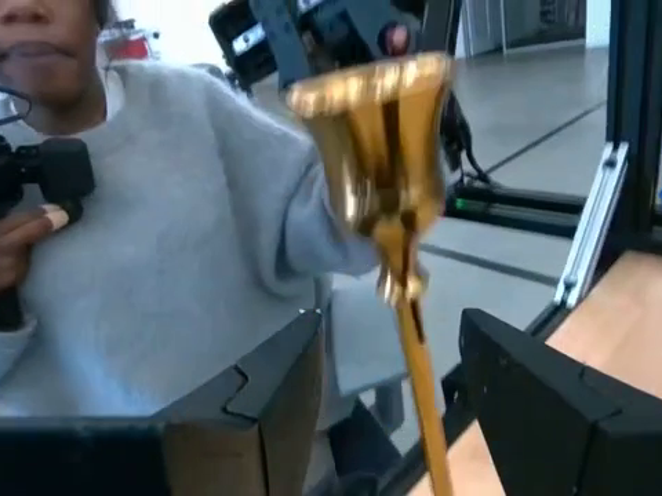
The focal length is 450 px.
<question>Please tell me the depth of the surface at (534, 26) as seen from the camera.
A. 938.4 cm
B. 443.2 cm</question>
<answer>B</answer>
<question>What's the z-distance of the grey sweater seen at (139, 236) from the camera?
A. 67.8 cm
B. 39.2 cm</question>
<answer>B</answer>
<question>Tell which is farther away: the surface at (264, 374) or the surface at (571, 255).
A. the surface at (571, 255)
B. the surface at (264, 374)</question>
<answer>A</answer>
